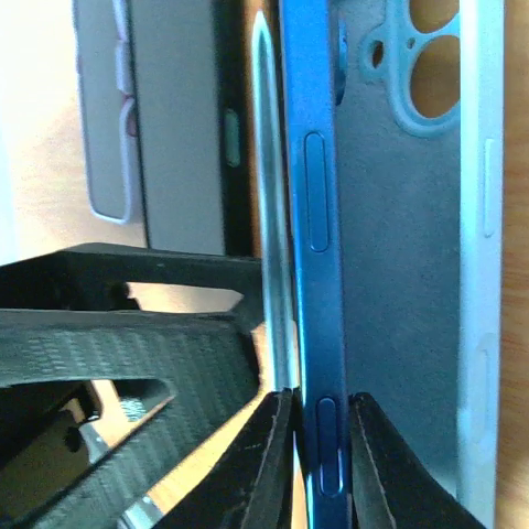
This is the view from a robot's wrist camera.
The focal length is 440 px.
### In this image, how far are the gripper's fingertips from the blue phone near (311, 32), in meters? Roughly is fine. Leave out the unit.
0.08

